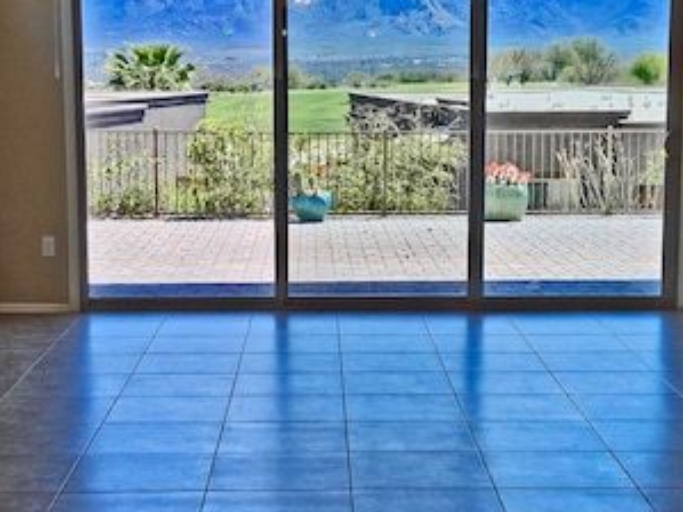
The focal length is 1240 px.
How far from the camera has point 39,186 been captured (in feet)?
23.1

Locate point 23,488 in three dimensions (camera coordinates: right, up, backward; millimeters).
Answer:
(-1037, -758, -4083)

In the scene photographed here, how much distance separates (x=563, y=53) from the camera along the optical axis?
7.09 metres

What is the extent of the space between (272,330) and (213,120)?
1324 mm

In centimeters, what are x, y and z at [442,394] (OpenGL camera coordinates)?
(42, -58, -524)

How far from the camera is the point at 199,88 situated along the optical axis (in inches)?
279

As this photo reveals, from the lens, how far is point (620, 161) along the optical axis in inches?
282

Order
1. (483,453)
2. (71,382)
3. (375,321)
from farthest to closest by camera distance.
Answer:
(375,321)
(71,382)
(483,453)

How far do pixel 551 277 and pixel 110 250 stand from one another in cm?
258

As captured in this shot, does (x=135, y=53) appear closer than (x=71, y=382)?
No

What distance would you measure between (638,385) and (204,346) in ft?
7.00

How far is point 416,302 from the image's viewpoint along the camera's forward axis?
23.6ft

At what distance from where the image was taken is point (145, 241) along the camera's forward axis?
7.25 meters

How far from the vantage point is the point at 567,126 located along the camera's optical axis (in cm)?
716

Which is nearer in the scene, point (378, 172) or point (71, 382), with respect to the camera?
point (71, 382)

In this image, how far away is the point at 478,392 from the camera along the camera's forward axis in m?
5.28

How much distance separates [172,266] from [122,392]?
6.74 ft

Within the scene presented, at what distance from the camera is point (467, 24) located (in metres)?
7.04

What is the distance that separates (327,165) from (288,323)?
0.98 meters

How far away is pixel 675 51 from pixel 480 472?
144 inches

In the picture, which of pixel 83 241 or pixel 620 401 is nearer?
pixel 620 401

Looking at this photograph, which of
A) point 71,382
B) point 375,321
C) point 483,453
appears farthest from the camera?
point 375,321

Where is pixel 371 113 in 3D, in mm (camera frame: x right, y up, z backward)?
(170, 817, -7119)
